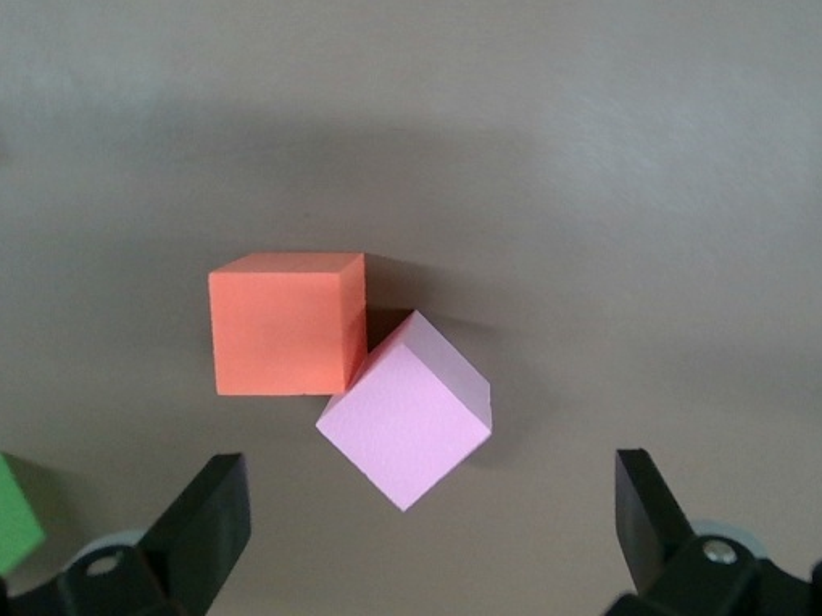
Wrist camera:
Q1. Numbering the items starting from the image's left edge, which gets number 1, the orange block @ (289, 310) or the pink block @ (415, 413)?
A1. the orange block

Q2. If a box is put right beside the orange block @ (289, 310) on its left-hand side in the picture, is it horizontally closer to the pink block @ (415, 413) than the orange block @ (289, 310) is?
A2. no

